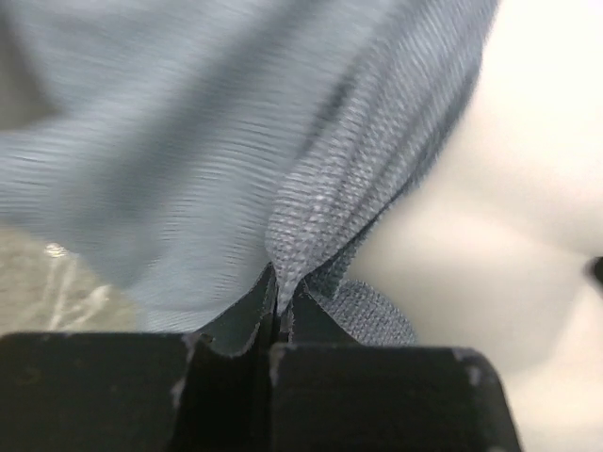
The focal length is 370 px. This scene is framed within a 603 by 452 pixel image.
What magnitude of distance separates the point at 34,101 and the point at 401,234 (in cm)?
17.1

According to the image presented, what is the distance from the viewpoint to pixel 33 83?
0.492 ft

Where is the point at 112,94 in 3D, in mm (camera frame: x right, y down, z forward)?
(-74, -53, 145)

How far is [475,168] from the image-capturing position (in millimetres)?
171

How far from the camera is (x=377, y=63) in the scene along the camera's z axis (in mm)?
140

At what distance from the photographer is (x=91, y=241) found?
6.37 inches

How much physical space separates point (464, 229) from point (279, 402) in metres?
0.169

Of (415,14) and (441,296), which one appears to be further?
(441,296)

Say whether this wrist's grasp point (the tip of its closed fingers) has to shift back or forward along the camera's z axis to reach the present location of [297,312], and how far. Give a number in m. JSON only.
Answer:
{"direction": "back", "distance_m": 0.055}

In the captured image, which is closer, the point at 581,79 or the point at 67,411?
the point at 67,411

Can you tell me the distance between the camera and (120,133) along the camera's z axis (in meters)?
0.143

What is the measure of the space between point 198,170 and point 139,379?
0.131m

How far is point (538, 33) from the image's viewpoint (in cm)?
15.6

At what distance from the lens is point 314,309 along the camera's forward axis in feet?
0.319

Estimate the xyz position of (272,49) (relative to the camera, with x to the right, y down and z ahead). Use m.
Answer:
(-0.011, -0.069, 0.141)

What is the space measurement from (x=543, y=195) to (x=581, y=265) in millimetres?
50

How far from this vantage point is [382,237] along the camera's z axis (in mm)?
176

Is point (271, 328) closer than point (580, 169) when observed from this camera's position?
Yes

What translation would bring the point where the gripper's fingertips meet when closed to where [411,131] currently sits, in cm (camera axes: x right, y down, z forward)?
(5.1, -5.7, 0.0)

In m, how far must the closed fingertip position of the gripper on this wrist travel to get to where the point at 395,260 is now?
0.060

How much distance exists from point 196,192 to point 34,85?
3.12 inches

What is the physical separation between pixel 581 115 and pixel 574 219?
0.162ft

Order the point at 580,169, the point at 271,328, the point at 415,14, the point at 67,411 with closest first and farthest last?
the point at 67,411, the point at 271,328, the point at 415,14, the point at 580,169

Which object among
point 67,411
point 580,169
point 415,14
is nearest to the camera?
point 67,411

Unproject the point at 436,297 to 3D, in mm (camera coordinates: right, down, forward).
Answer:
(69, 35, 185)

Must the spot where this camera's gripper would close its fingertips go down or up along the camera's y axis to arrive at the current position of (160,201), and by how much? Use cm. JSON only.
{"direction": "up", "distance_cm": 2.9}

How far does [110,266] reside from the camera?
168 millimetres
